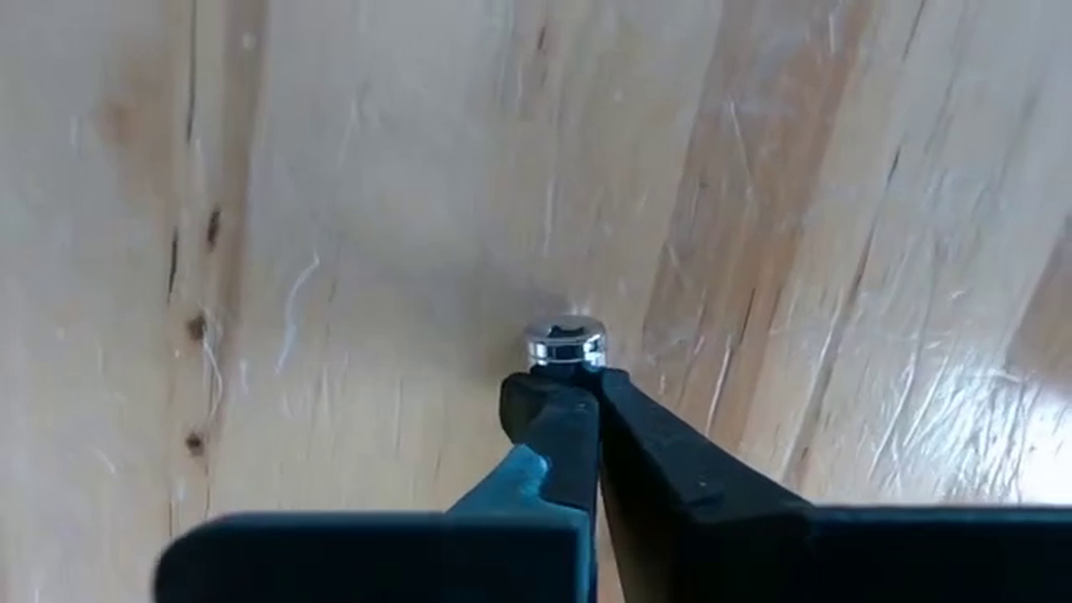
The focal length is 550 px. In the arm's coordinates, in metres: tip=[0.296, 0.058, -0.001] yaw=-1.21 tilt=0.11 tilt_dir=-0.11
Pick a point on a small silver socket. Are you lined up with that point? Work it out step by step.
Small silver socket: pixel (563, 342)
Spot straight below the gripper: (592, 376)
Offset right in the picture ≈ -0.007 m
Offset up in the picture ≈ 0.012 m
Picture right, in the arm's axes = (cos(yaw), sin(yaw)) = (cos(-1.21), sin(-1.21)) = (0.353, -0.936)
Picture up, in the arm's axes = (-sin(yaw), cos(yaw)) = (0.936, 0.353)
Move = offset right * picture right + offset up * picture up = -0.007 * (0.353, -0.936) + 0.012 * (0.936, 0.353) = (0.009, 0.011) m
Goal = tip + move = (0.296, 0.058) + (0.009, 0.011) = (0.305, 0.069) m
Length of the move = sqrt(0.009^2 + 0.011^2) = 0.014 m
Lined up (within 0.02 m)? 0.014 < 0.02, so yes
